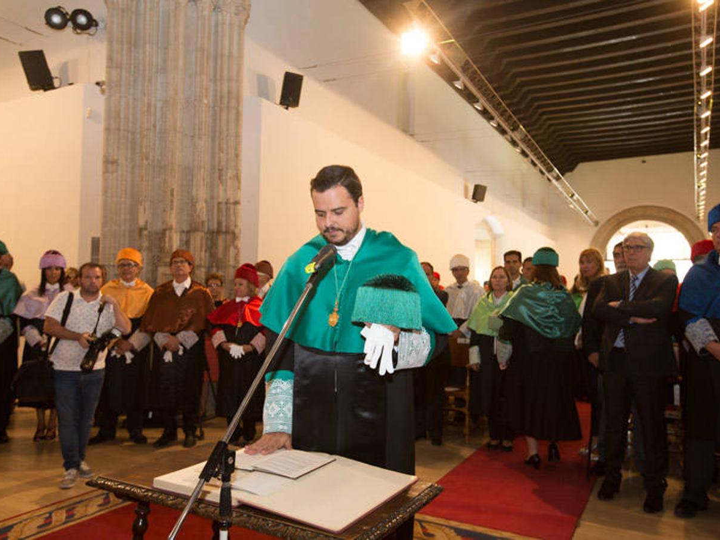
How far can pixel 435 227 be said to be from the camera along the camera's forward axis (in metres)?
11.7

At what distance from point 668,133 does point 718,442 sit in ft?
51.9

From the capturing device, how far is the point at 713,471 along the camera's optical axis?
411cm

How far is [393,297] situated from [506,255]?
4822 millimetres

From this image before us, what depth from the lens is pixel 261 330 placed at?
17.8 ft

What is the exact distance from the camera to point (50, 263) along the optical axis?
224 inches

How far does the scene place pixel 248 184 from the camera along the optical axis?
7023 millimetres

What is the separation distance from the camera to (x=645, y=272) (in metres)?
4.06

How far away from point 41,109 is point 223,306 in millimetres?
3902

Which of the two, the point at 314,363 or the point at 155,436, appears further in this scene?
the point at 155,436

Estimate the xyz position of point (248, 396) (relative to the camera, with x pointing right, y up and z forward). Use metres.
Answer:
(-0.27, -0.31, 1.42)

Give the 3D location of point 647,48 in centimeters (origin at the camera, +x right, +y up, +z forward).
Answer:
(527, 407, 1080)

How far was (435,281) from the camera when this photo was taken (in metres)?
6.85

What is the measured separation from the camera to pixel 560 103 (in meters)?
14.3

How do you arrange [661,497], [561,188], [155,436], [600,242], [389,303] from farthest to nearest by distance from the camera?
[600,242]
[561,188]
[155,436]
[661,497]
[389,303]

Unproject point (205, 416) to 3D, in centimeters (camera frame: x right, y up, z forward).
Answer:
(-176, -167, 668)

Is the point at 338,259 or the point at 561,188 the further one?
the point at 561,188

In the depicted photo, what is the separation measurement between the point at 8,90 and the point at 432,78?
7.66 m

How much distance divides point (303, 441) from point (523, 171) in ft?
61.0

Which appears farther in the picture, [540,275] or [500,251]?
[500,251]

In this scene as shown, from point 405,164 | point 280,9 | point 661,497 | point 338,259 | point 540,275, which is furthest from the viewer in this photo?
point 405,164

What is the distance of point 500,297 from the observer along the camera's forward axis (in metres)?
5.66

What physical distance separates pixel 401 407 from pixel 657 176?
69.5 ft
